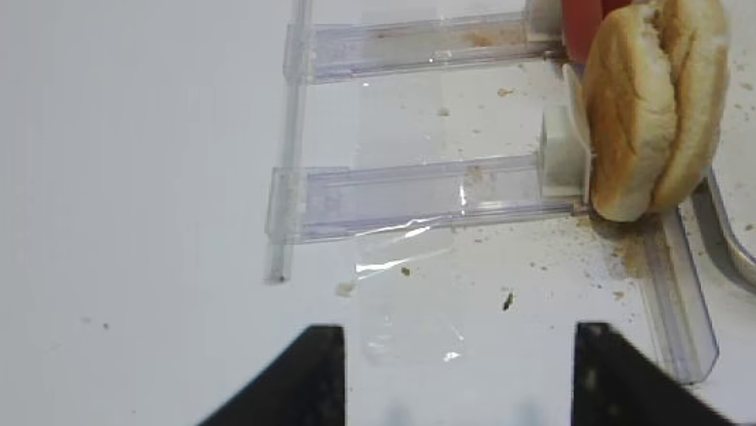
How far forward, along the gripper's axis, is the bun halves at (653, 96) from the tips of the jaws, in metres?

0.144 m

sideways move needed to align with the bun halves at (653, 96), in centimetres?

Right by 7.2 cm

